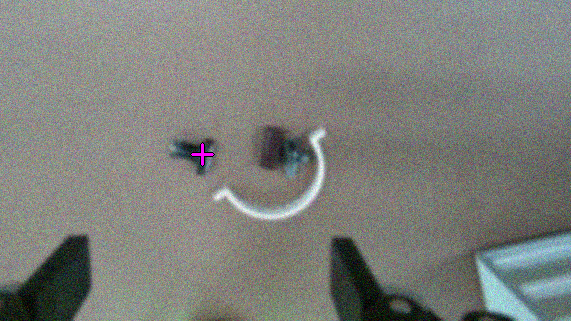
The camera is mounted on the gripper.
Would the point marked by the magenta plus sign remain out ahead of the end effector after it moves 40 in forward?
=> No
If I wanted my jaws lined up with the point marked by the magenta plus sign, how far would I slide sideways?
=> Left 1.6 in
